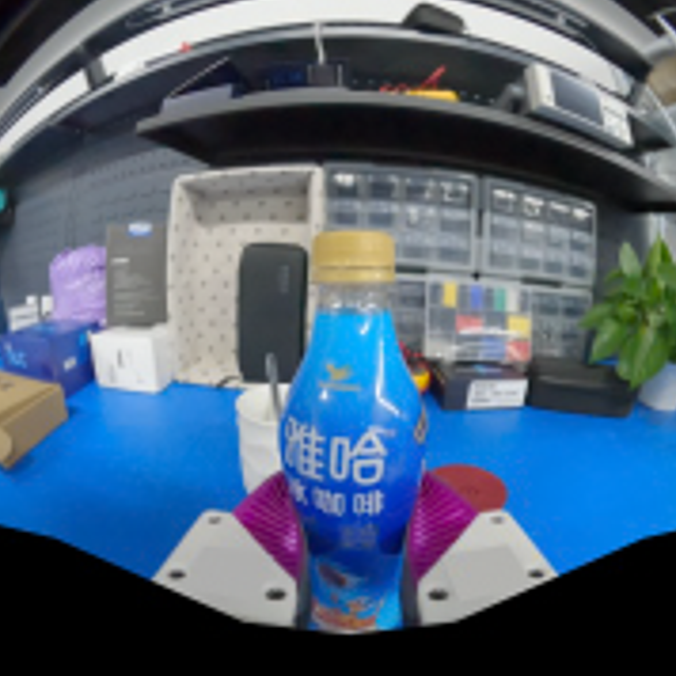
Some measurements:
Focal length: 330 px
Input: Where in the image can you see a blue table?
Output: (115, 480)
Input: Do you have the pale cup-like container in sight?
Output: yep
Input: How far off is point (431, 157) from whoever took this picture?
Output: Close to 630 mm.
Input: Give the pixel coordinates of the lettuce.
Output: I can't find the lettuce in this picture.
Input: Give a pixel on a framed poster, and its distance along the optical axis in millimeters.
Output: I can't tell, because I don't see any framed poster.
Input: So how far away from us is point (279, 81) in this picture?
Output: Roughly 527 mm from the viewpoint.
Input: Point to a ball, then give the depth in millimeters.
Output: I can't spot any ball.
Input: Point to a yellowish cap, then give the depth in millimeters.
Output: (358, 260), 93 mm
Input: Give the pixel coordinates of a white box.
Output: (134, 358)
